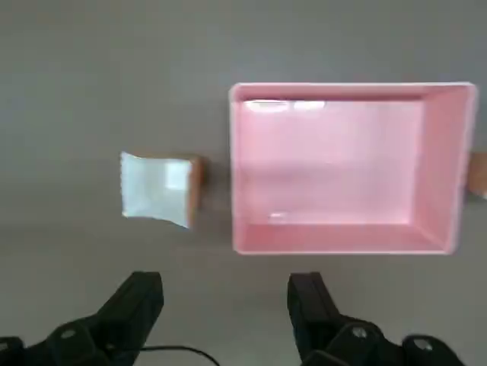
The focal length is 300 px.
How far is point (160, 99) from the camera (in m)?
0.489
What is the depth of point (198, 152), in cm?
50.6
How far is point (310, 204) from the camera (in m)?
0.519
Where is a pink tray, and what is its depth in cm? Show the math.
Position in the image: (445, 171)
Edge pixels: (231, 169), (466, 168)
Apparent size = sqrt((466 - 231)^2 + (169 - 168)^2) = 235 px
Physical size ≈ 32.4 cm
Distance from the camera = focal length * physical size / apparent size = 300 * 32.4 / 235 = 41.4 cm
